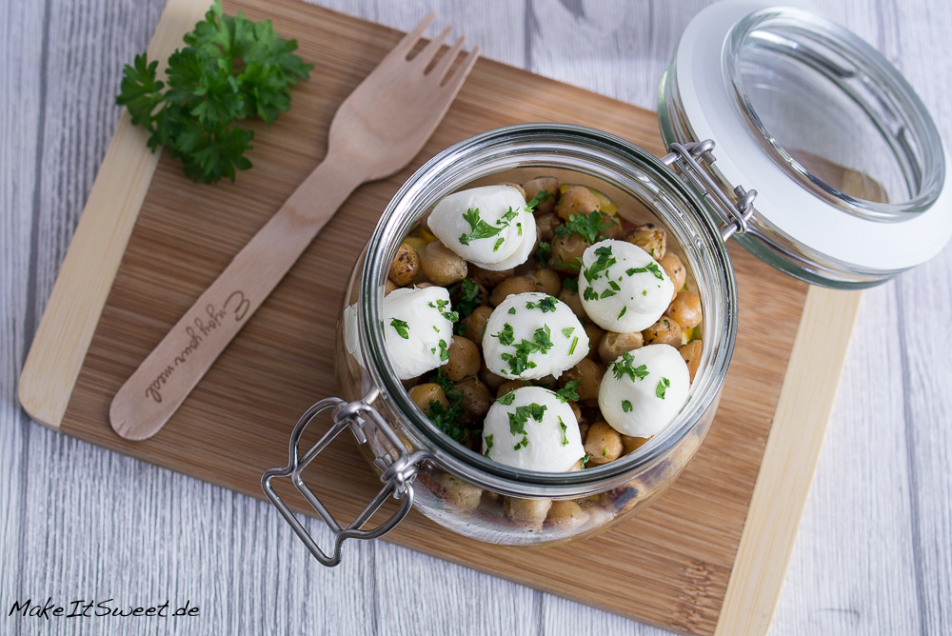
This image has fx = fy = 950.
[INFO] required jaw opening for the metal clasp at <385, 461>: 36 mm
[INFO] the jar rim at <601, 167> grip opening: 100 mm
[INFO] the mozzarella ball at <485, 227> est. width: 28 mm
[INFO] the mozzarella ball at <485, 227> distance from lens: 247 mm
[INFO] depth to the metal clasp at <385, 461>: 249 mm
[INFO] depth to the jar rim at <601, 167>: 272 mm
